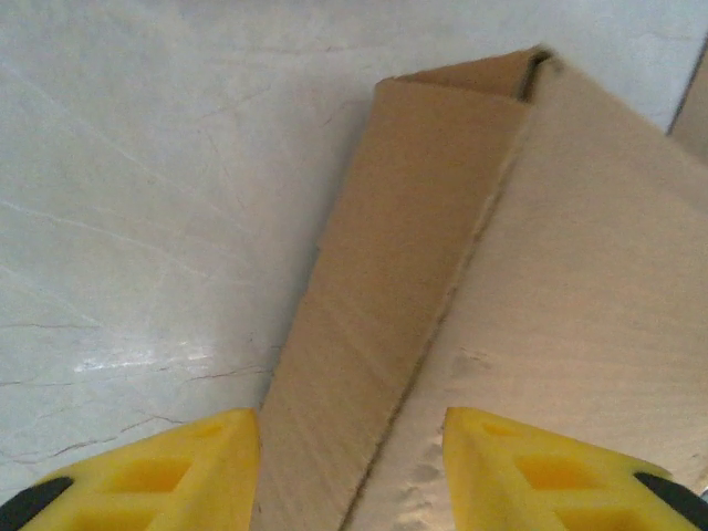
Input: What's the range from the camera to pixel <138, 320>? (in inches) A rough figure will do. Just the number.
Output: 5
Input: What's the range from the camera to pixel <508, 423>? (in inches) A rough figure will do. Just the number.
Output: 3
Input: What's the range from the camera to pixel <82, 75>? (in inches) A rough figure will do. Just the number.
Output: 4
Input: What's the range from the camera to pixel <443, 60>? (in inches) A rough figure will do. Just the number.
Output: 5
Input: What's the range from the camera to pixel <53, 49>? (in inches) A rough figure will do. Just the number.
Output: 4
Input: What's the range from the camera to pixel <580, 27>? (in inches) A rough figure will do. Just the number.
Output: 6
